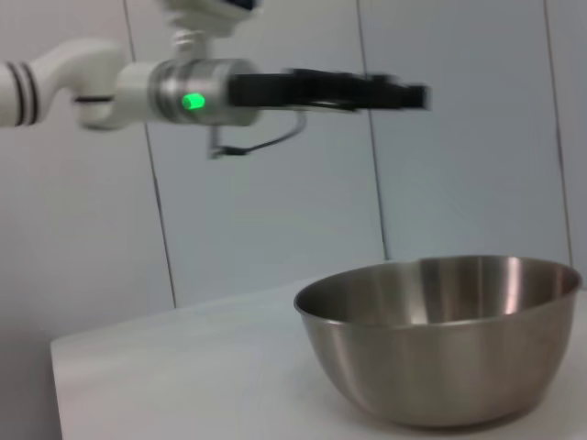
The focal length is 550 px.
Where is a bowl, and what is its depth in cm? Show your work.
Position in the image: (440, 340)
Endpoints: (315, 350), (569, 334)
Size in pixels = √((569 - 315)² + (350 - 334)²) = 255 px
Real size ≈ 17.7 cm
Depth = focal length · real size / size in pixels = 550 · 17.7 / 255 = 38.2 cm
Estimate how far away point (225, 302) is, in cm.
87.1
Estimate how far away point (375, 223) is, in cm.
99.9
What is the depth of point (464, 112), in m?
0.793
